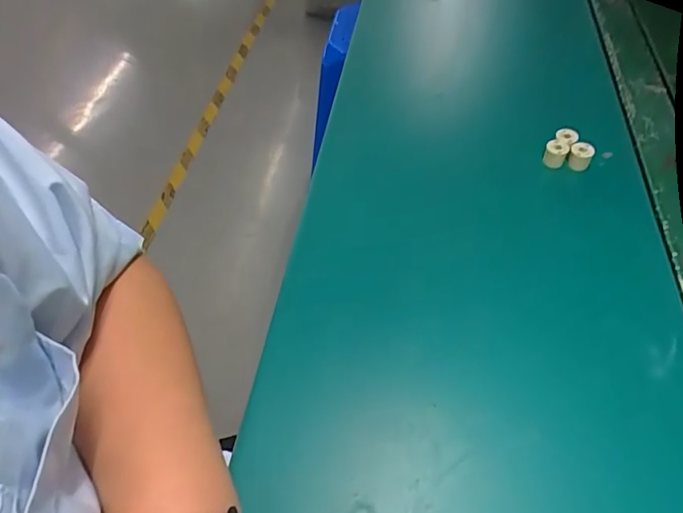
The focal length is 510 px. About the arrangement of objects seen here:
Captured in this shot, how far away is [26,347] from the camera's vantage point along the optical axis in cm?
20.5

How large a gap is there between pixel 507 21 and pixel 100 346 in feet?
2.551

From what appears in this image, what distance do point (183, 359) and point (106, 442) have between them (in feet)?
0.226

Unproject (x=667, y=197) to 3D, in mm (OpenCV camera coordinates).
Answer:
(283, -51, 444)

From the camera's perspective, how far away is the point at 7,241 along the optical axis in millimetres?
196

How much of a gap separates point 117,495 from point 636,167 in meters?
0.480

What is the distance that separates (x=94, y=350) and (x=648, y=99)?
56.3cm

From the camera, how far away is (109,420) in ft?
0.787

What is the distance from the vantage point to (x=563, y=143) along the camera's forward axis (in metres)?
0.476

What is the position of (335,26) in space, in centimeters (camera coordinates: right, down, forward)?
(-1.3, -53.9, 120.0)

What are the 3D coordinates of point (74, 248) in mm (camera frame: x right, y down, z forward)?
(-129, -4, 246)

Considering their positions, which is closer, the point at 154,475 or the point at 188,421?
the point at 154,475

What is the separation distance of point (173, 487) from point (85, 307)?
9.4cm

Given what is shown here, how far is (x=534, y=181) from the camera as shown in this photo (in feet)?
1.639

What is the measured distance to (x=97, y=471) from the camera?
236 mm

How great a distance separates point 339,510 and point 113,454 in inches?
5.46

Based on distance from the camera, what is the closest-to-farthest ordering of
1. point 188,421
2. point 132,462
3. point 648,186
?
point 132,462
point 188,421
point 648,186

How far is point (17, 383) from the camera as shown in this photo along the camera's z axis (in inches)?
8.12

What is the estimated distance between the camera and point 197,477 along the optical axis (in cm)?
23.3

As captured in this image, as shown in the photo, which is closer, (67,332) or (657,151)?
(67,332)

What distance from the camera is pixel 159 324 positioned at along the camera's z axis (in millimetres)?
302

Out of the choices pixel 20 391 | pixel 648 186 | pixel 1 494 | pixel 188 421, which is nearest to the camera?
pixel 1 494

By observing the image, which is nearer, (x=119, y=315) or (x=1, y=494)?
(x=1, y=494)
